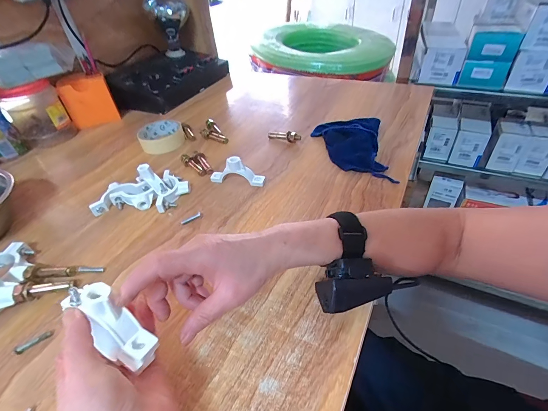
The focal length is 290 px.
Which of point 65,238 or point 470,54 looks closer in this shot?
point 65,238

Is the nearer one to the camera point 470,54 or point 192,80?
point 470,54

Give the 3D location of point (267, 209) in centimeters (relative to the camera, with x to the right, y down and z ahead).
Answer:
(-0.9, 0.5, 41.5)

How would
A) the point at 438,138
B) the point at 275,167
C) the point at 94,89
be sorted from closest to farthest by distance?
the point at 275,167, the point at 94,89, the point at 438,138

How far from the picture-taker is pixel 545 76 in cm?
63.0

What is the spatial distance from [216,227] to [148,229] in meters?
0.096

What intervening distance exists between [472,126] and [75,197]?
0.926 metres

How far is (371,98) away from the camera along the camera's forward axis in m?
0.731

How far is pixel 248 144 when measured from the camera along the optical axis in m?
0.557

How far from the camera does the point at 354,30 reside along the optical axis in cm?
115.3

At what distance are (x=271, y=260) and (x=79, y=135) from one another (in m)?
0.671

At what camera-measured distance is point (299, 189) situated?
443 millimetres

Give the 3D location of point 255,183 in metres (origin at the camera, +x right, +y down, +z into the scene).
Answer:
(-0.030, -0.035, 0.454)

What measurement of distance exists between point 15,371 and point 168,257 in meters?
0.208

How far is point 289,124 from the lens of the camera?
2.039 ft

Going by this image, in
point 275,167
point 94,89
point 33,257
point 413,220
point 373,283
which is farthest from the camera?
point 94,89

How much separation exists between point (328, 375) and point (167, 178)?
36.2 cm

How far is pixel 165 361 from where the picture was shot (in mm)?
267

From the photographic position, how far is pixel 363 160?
0.459 meters

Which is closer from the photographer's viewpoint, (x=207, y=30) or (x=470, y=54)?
(x=470, y=54)

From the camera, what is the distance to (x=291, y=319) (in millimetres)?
289

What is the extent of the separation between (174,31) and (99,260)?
775 mm

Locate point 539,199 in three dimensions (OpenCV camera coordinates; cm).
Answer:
(77.9, -1.7, 85.0)
